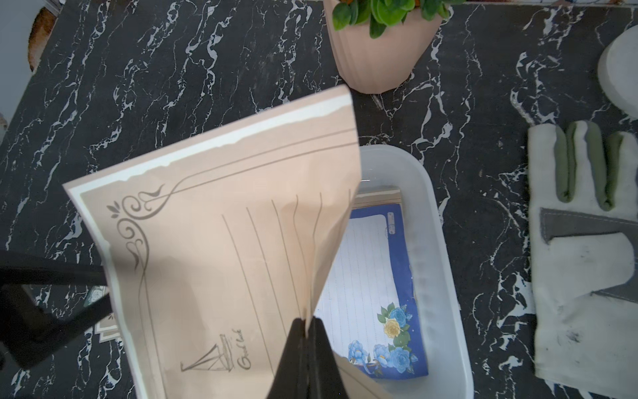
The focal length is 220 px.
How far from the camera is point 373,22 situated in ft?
0.589

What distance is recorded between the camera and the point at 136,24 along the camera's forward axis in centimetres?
41.3

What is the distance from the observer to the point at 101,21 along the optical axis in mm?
431

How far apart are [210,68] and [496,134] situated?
422 millimetres

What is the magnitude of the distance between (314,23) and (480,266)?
1.276ft

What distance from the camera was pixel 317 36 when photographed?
13.50 inches

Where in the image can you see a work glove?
(584, 259)

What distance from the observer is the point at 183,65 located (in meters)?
0.375

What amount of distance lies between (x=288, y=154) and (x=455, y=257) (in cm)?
25.8

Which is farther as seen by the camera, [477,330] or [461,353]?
[477,330]

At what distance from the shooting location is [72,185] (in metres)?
0.111

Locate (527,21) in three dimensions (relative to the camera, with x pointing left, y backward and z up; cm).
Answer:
(-28.9, -29.6, 22.3)

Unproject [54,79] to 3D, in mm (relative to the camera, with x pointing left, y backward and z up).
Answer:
(480, -420, 216)

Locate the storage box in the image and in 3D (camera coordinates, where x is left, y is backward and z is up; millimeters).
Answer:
(443, 276), at (-120, -199, -62)

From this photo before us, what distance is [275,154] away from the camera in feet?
0.285

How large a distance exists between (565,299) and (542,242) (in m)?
0.054

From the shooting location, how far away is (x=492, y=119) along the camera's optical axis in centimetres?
27.8

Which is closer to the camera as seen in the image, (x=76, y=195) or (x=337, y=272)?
(x=76, y=195)

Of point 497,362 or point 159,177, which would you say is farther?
point 497,362

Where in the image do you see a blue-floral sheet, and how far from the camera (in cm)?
[366, 276], 25.7 cm
